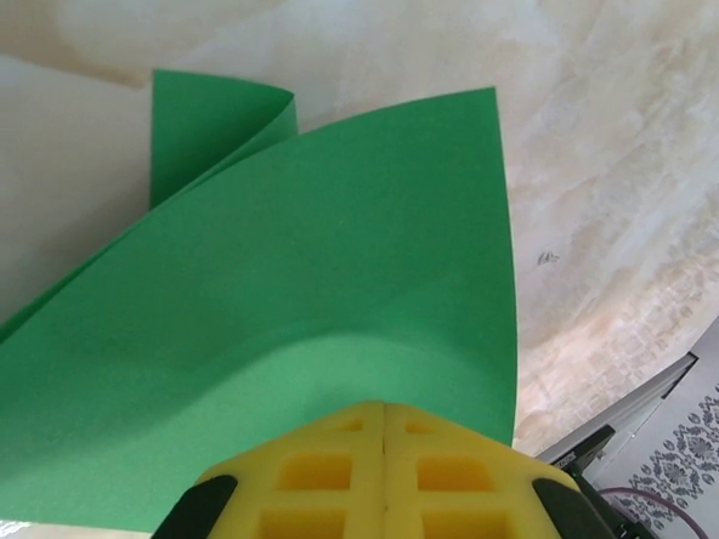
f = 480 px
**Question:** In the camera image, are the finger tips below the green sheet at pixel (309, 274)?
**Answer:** Yes.

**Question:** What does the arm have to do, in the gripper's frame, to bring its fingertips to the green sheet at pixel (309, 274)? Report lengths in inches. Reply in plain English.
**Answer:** 0.6 inches to the left, 1.1 inches up and 0.5 inches forward to get there.

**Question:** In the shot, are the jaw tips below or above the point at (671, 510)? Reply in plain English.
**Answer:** In the shot, the jaw tips are above the point at (671, 510).

